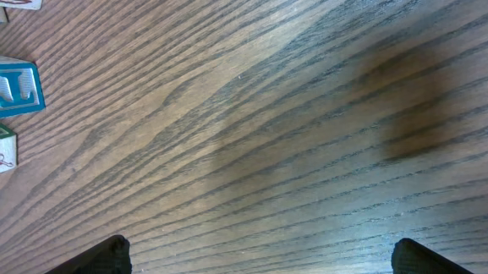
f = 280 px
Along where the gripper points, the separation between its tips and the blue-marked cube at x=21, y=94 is 88 mm.
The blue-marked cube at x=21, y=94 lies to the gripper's left.
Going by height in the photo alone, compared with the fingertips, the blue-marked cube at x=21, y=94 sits higher.
